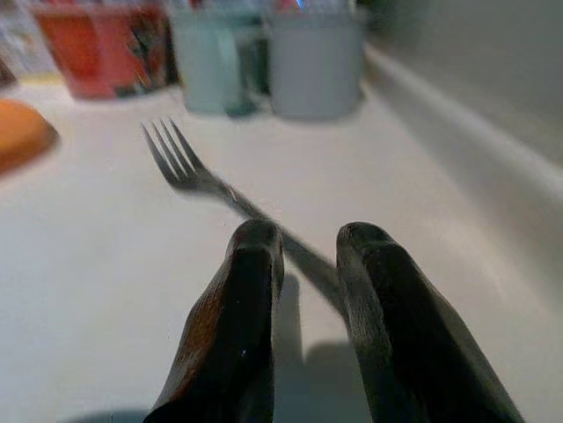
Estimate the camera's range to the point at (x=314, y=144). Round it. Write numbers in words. ten inches
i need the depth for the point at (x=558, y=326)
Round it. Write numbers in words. five inches
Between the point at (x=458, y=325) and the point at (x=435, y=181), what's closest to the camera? the point at (x=458, y=325)
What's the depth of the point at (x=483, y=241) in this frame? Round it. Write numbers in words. six inches
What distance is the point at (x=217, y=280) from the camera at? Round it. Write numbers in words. three inches
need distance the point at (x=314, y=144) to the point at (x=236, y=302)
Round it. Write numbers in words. eight inches
